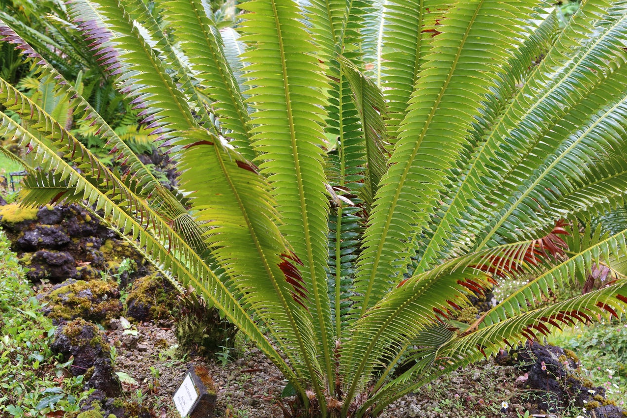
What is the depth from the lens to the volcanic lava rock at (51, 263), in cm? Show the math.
Opposite edges: (27, 265), (76, 266)
Actual size across the view ≈ 30.4 cm
Apparent size = √((76 - 27)² + (266 - 265)²) = 49 px
Focal length ≈ 630 px
Distance = focal length × actual size / apparent size = 630 × 30.4 / 49 = 390.9 cm
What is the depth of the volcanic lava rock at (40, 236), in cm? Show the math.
Opposite edges: (16, 242), (70, 237)
Actual size across the view ≈ 35.6 cm
Apparent size = √((70 - 16)² + (242 - 237)²) = 54 px
Distance = focal length × actual size / apparent size = 630 × 35.6 / 54 = 415.3 cm
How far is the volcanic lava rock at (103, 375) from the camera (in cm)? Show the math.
Opposite edges: (105, 358), (105, 397)
Actual size across the view ≈ 17.4 cm
Apparent size = 397 - 358 = 39 px
Distance = focal length × actual size / apparent size = 630 × 17.4 / 39 = 281.1 cm
